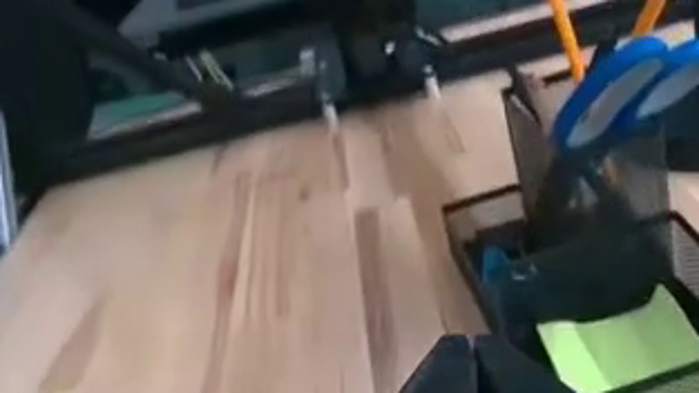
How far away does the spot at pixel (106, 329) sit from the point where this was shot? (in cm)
50 cm
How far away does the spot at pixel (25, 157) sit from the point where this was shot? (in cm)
76 cm
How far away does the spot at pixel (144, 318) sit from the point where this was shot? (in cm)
50 cm
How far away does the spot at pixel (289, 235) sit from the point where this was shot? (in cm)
55 cm
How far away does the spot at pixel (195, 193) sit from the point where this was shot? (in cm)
66 cm
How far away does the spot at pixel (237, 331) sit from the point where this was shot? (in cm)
45 cm
